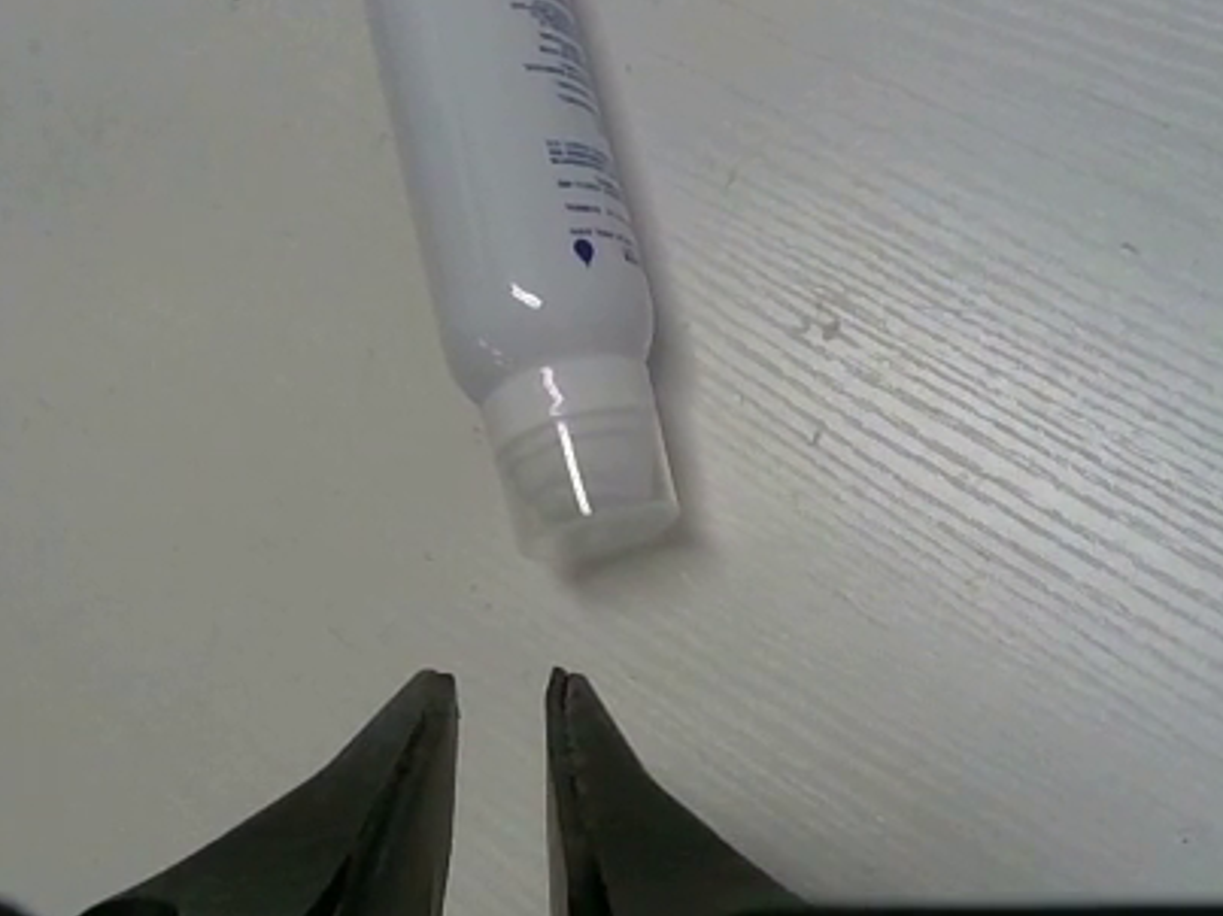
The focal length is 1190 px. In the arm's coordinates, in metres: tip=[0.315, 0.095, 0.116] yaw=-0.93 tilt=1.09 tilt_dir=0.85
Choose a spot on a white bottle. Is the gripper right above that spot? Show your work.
White bottle: at (538, 286)
Spot straight below the gripper: (707, 725)
Offset right in the picture ≈ -0.020 m
Offset up in the picture ≈ 0.081 m
Picture right, in the arm's axes = (cos(yaw), sin(yaw)) = (cos(-0.93), sin(-0.93)) = (0.598, -0.802)
Picture up, in the arm's axes = (-sin(yaw), cos(yaw)) = (0.802, 0.598)
Move = offset right * picture right + offset up * picture up = -0.020 * (0.598, -0.802) + 0.081 * (0.802, 0.598) = (0.053, 0.064) m
Goal = tip + move = (0.315, 0.095) + (0.053, 0.064) = (0.368, 0.159) m
Distance to move = sqrt(0.053^2 + 0.064^2) = 0.083 m
Lined up (within 0.02 m)? 0.083 >= 0.02, so no
